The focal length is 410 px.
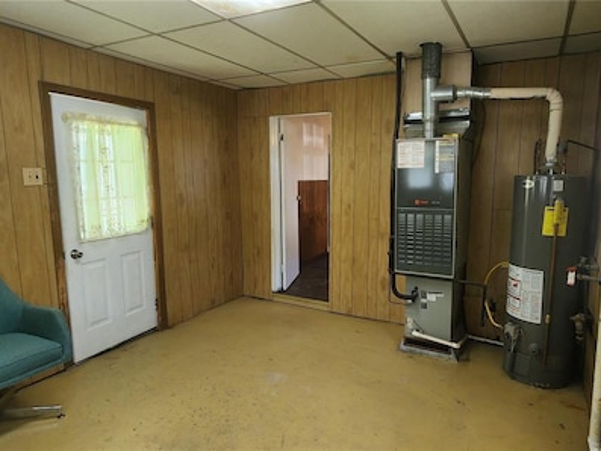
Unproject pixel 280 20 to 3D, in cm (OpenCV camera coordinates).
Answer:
(-10, -114, 229)

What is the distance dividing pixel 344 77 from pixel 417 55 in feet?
2.83

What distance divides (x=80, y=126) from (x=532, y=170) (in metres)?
3.27

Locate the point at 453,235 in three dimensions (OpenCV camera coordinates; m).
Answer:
(1.05, 0.07, 2.74)

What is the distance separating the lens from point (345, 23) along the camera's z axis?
7.63 feet

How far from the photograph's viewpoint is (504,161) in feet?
10.1

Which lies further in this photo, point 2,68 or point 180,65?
point 180,65

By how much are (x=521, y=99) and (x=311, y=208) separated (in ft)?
11.1

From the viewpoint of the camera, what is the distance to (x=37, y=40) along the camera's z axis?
2691 millimetres

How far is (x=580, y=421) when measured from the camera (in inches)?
86.0

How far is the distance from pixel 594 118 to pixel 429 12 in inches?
60.2

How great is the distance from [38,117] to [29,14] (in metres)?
0.65

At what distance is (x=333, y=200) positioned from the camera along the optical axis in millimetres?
3850

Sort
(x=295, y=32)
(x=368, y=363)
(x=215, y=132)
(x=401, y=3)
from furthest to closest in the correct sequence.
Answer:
1. (x=215, y=132)
2. (x=368, y=363)
3. (x=295, y=32)
4. (x=401, y=3)

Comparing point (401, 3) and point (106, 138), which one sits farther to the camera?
point (106, 138)

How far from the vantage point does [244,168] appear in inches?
173

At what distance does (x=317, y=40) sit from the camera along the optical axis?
2.62 metres

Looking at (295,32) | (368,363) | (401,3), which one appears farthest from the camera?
(368,363)

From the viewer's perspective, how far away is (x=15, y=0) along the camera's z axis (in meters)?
2.15

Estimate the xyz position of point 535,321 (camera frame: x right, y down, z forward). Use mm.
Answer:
(1502, 613, 2527)

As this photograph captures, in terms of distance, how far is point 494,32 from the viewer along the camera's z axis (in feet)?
7.87

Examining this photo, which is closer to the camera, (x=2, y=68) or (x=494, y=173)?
(x=2, y=68)

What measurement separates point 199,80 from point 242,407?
9.37 ft
